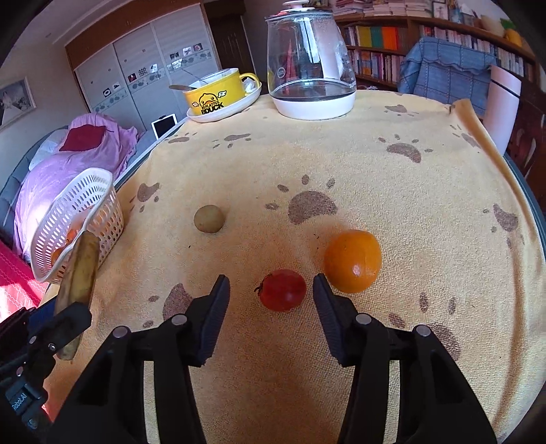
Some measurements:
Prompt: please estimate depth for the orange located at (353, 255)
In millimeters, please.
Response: 116

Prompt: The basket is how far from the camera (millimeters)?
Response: 242

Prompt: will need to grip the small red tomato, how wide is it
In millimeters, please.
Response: 30

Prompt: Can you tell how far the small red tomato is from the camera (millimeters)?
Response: 122

